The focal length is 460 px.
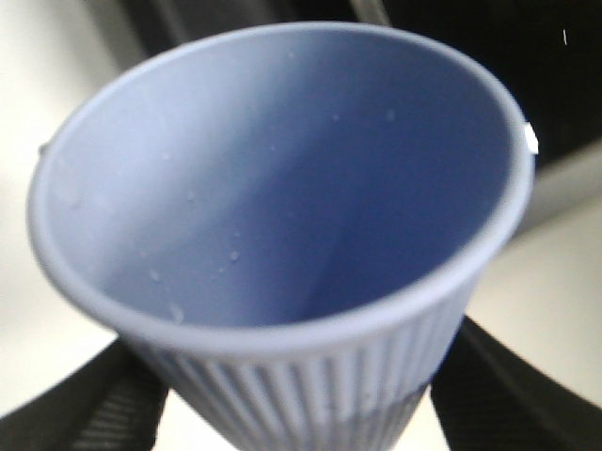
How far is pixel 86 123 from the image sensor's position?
0.09 m

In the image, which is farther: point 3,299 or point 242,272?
point 3,299

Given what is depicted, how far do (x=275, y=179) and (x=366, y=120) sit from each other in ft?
0.10

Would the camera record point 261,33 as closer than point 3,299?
Yes

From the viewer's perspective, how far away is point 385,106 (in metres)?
0.10

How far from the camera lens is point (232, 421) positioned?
7.9 cm

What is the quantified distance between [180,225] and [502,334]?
359 millimetres

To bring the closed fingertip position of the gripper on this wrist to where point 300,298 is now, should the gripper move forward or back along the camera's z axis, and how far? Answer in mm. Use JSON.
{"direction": "forward", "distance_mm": 29}

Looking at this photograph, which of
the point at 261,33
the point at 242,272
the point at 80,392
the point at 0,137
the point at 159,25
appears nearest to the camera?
the point at 80,392

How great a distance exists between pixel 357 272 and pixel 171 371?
0.08m

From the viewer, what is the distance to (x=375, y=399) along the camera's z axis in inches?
2.99

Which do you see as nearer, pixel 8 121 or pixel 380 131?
pixel 380 131

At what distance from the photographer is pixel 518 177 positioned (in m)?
0.06

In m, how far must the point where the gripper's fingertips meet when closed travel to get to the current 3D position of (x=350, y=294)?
0.03

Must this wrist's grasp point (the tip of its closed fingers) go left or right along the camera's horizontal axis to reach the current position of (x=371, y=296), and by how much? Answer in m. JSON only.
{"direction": "right", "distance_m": 0.018}

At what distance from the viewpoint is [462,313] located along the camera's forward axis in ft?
0.25

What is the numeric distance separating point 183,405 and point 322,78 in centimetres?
36.1

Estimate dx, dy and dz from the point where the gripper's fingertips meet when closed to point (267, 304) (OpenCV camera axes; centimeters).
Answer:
(-1.2, -0.4, 2.6)

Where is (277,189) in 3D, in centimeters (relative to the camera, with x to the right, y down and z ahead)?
(-0.7, -0.7, 12.5)

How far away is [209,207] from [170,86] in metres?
0.03

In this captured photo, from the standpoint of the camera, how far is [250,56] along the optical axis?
103 mm

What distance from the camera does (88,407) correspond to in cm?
7.3

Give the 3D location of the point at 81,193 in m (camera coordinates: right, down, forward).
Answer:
(-0.042, -0.004, 0.087)

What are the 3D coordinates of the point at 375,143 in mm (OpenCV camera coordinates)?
(16, -17, 106)

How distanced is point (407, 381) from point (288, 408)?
0.02 m

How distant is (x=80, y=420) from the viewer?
0.07 m

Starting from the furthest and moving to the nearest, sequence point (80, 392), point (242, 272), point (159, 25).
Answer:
point (159, 25)
point (242, 272)
point (80, 392)
